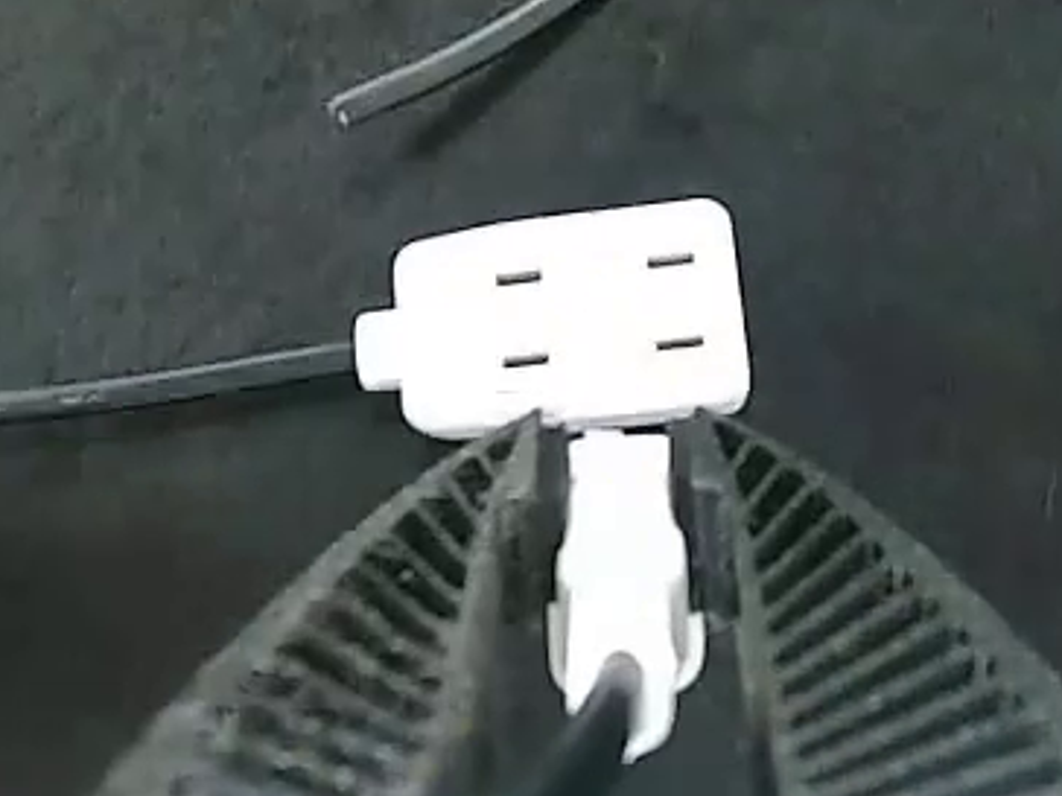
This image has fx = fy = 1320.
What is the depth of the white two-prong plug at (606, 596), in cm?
12.0
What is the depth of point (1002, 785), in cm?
8.5
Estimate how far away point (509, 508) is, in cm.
11.8
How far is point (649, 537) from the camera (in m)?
0.123
